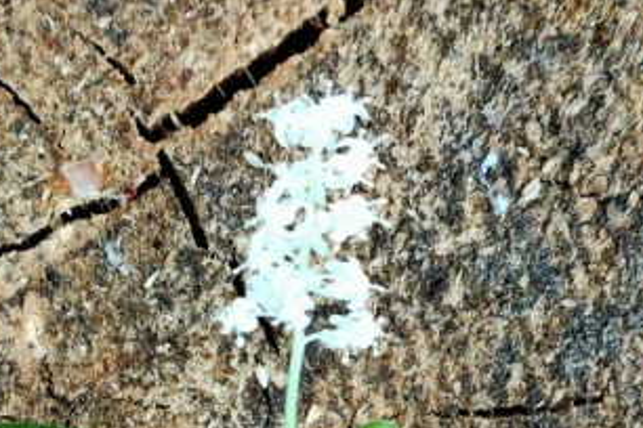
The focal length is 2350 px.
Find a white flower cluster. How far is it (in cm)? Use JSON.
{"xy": [312, 227], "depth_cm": 21.5}
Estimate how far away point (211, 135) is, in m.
0.219
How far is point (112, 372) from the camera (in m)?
0.221
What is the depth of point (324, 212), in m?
0.217
